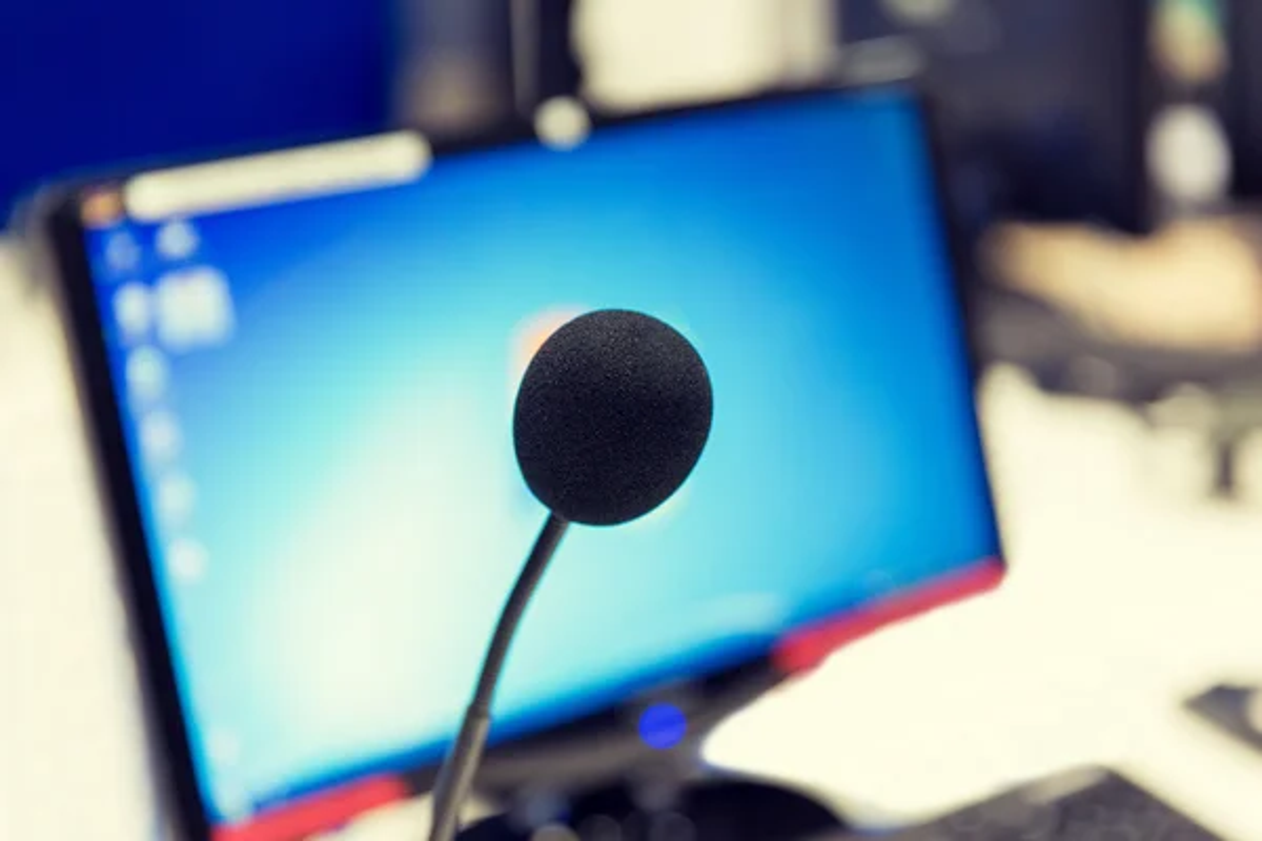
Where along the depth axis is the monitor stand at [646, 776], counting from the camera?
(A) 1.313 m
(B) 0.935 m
(A)
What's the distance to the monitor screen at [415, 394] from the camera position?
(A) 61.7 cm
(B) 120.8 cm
(B)
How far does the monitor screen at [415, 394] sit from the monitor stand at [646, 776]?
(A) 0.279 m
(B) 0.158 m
(A)
